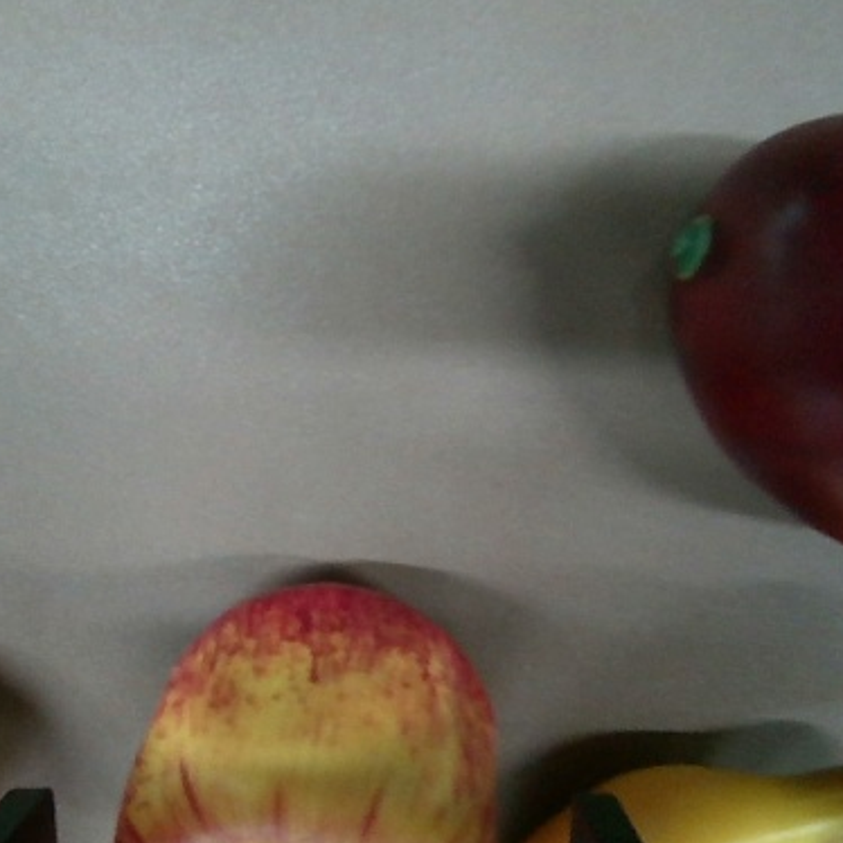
[request] If someone said the apple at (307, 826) is to the right of the banana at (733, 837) in this photo, would they be wrong?
[reply] yes
[request] With zero at the image's left edge, would a horizontal ruler reading at the banana exceed one at the apple?
[reply] yes
